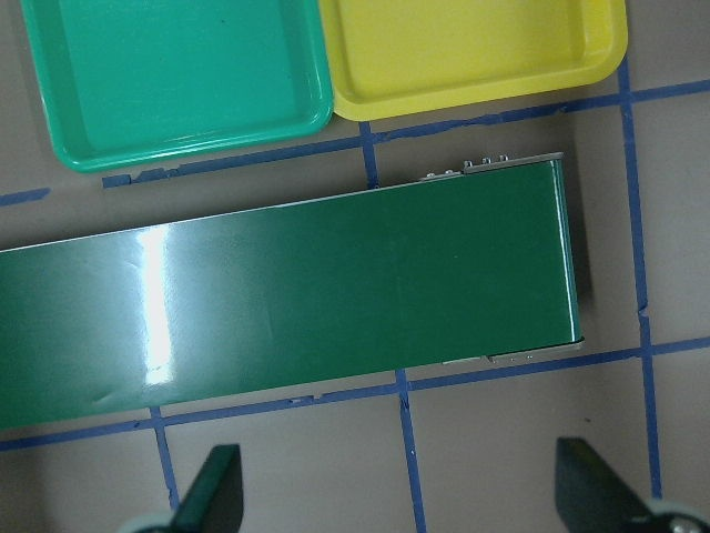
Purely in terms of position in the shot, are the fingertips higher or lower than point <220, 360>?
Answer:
lower
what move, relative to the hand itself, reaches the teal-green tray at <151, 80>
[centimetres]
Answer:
left by 19.9, then up by 19.1, then forward by 32.7
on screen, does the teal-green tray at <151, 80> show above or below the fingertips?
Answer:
above
